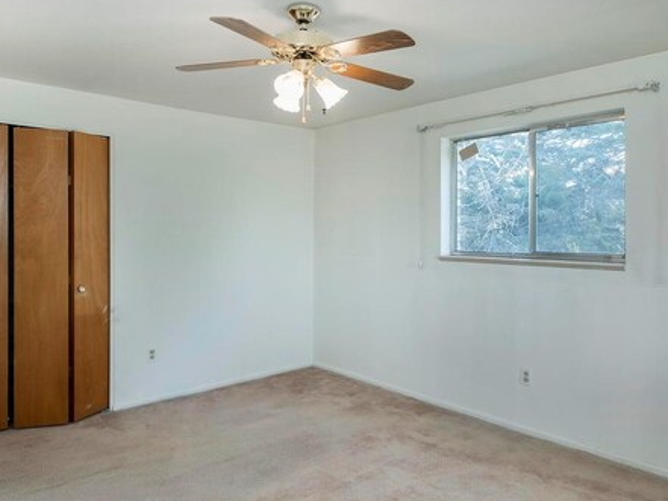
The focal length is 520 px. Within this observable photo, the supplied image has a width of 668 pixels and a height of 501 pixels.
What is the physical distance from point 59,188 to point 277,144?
77.4 inches

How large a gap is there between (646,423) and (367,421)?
176cm

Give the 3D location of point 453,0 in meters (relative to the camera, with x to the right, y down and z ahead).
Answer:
(0.52, -1.07, 2.29)

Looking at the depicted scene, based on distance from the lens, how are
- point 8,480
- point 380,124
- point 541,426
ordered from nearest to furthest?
point 8,480 < point 541,426 < point 380,124

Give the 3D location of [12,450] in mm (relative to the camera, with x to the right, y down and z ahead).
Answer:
(-1981, 1239, 3237)

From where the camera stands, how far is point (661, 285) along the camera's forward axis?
9.40 ft

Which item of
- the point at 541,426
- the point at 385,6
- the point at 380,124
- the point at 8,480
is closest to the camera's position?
the point at 385,6

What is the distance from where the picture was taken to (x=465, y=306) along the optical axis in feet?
12.7

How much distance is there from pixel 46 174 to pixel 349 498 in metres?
2.94

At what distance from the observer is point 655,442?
2855mm

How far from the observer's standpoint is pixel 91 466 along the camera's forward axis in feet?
9.80

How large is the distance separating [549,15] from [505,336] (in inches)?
81.6

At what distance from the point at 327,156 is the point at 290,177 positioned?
42cm

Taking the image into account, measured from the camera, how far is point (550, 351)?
3361 millimetres

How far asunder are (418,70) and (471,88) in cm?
60

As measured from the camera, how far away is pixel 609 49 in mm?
2864

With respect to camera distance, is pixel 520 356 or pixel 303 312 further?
pixel 303 312

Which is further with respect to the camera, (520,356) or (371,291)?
(371,291)

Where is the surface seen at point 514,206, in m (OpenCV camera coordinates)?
(1.29, -0.31, 3.70)

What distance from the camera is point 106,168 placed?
3.99m

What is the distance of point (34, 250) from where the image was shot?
12.0 feet

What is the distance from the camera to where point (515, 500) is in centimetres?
254

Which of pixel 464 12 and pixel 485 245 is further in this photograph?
pixel 485 245
